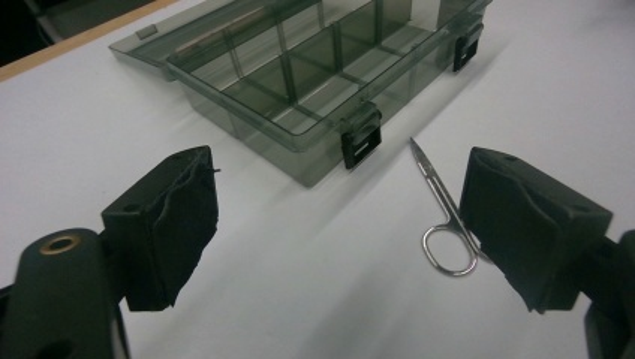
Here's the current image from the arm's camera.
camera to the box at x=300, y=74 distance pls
roughly 22.1 cm
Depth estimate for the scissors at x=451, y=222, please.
roughly 15.7 cm
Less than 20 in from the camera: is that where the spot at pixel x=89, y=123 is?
yes
